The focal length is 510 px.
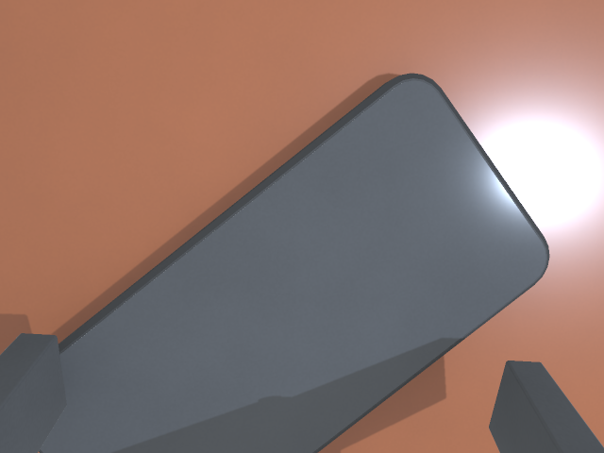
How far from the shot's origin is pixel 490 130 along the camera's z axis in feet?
0.459

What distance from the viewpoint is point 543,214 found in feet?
0.476

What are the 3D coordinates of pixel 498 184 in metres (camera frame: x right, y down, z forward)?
(0.052, -0.011, 0.134)

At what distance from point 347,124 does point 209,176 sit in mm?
39

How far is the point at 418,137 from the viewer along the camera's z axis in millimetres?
130

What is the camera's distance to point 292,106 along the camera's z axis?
0.134 m

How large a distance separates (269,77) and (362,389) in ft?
0.288

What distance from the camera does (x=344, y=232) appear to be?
0.435 ft

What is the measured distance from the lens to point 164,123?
0.132 meters

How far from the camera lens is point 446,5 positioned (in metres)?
0.134

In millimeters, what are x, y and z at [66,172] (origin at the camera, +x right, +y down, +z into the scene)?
(-61, -14, 132)

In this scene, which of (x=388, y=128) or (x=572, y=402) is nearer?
(x=388, y=128)

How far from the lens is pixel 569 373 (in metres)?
0.154

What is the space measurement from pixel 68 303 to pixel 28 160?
39 millimetres

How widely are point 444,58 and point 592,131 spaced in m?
0.048

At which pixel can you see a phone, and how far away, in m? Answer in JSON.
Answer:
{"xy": [308, 293], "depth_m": 0.134}

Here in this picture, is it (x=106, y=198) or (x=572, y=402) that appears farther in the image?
(x=572, y=402)
